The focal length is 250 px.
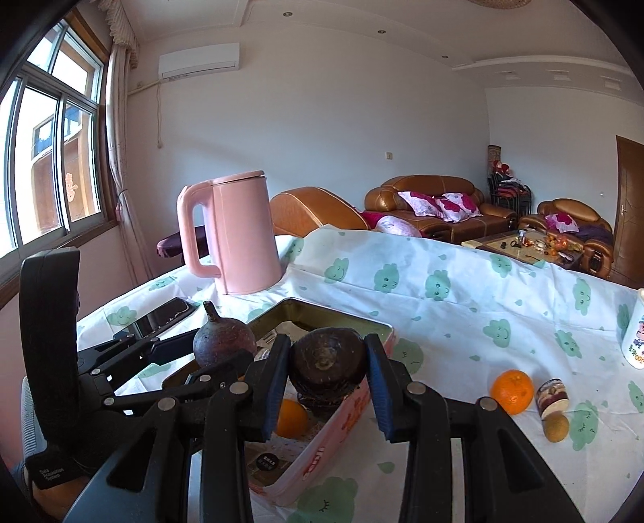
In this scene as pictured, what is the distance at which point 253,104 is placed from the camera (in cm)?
192.7

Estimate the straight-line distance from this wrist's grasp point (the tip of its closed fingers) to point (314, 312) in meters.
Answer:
0.177

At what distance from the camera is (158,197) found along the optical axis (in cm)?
185.8

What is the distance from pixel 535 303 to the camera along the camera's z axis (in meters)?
0.290

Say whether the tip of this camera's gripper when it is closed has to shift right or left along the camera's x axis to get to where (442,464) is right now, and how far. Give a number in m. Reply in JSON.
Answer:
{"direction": "right", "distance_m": 0.027}

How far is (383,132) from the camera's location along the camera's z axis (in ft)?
8.365

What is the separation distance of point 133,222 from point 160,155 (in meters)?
0.717

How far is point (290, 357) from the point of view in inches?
4.24

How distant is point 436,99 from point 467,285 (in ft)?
12.247

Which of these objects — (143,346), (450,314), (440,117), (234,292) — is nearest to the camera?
(143,346)

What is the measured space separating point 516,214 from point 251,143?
359.2 centimetres

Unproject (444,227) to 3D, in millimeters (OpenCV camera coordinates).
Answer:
(1146, -472, 2135)

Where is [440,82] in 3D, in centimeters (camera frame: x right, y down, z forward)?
(174.4, -295.5, 256.0)

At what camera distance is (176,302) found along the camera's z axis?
15.65 inches

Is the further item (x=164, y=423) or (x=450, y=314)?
(x=450, y=314)

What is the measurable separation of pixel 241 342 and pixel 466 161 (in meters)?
4.266

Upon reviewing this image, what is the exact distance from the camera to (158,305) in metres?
0.386

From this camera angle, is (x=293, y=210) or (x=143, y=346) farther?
(x=293, y=210)

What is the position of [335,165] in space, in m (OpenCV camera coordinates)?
(0.113, -1.204, 2.486)

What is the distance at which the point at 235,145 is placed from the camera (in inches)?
79.18

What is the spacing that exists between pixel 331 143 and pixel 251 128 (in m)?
0.864

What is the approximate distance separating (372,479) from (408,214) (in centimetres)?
240.0

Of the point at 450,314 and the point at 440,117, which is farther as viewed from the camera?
the point at 440,117

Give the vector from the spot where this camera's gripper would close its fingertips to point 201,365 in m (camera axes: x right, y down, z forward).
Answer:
(-0.093, 0.029, 0.030)

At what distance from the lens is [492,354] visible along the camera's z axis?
0.239 m

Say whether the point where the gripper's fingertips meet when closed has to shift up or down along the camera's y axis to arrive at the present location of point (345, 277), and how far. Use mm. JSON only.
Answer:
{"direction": "up", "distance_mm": 35}

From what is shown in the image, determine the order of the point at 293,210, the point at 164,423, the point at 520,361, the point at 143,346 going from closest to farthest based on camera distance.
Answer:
1. the point at 164,423
2. the point at 143,346
3. the point at 520,361
4. the point at 293,210
